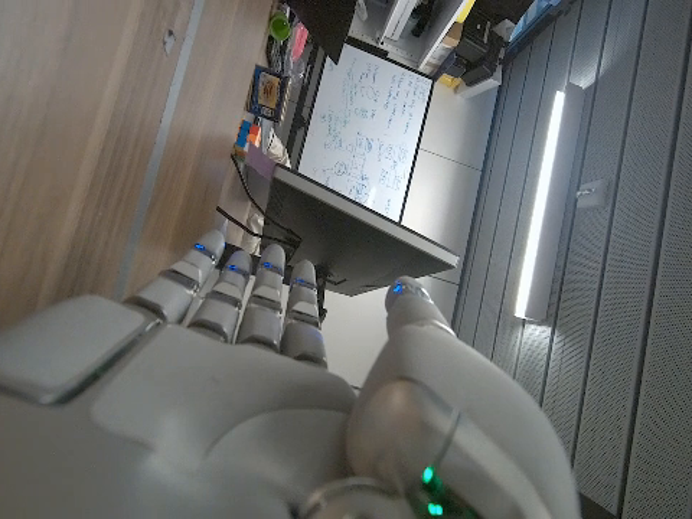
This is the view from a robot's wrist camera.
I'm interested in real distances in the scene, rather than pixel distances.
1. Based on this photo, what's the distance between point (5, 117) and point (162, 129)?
about 14.7 cm
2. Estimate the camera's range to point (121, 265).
about 24.0 cm
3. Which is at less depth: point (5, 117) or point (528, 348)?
point (5, 117)
